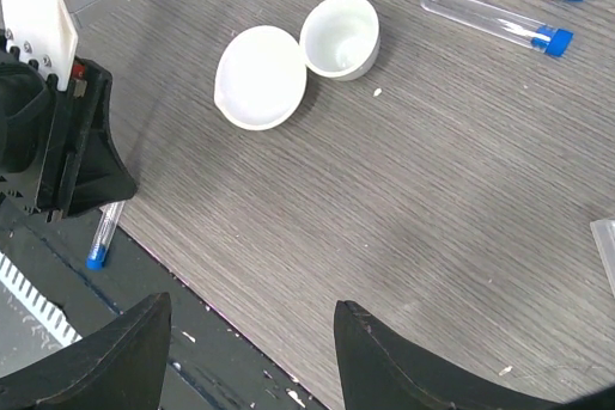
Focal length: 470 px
- If the camera focused exactly on the blue cap at (96, 258), would the blue-capped tube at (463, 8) be blurred because it lies in front of the focus or behind the focus? Format: JSON
- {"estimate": "in front of the focus"}
- In a mirrored, selfie-style preview of this shot, which way from the blue cap at (96, 258) is the blue-capped tube: left or right? Format: JSON
- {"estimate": "left"}
- If the camera moved only as far as the blue-capped tube is away, would it still fall short of the blue cap at (96, 258)? Format: JSON
- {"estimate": "yes"}
- If a scanner moves across this frame left to right, which of the blue-capped tube or the blue cap at (96, 258) gets scanned earlier? Format: JSON
- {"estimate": "the blue cap"}
